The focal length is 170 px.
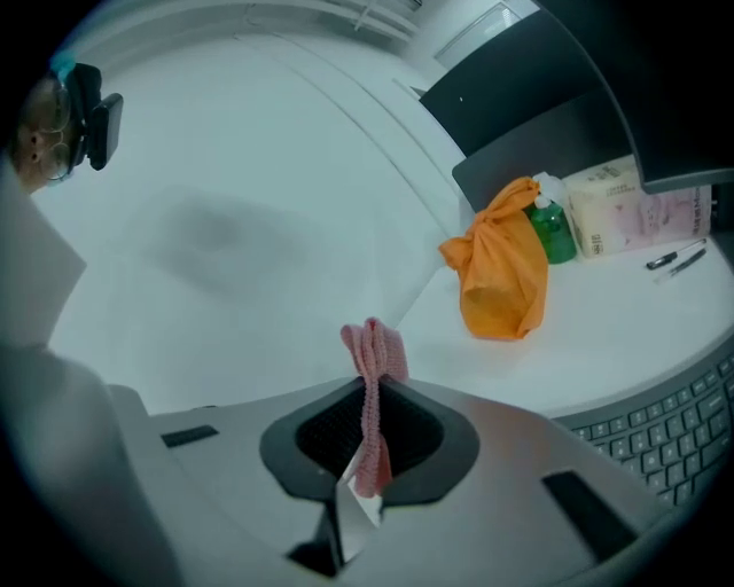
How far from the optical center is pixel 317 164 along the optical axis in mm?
458

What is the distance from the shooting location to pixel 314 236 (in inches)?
17.05

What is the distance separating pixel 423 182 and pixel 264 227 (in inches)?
26.50

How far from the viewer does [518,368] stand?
178 millimetres

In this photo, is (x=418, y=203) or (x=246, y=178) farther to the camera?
(x=418, y=203)

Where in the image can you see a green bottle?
(556, 228)

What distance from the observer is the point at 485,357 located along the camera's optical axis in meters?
0.230

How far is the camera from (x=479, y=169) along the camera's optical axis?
280 mm

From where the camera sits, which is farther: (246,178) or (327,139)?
(327,139)

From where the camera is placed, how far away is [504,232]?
231 mm

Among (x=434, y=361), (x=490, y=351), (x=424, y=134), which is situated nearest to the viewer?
(x=490, y=351)

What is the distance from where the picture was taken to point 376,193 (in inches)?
21.65

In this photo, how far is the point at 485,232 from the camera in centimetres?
22.9

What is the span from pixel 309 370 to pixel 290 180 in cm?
51.0

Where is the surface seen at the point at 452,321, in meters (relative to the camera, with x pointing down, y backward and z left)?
(0.061, -0.345, -0.174)

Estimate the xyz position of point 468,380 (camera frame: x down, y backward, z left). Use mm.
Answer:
(129, -222, -145)

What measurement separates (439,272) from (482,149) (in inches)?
14.91

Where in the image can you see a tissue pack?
(637, 211)

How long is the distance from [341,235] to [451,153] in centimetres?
104.5
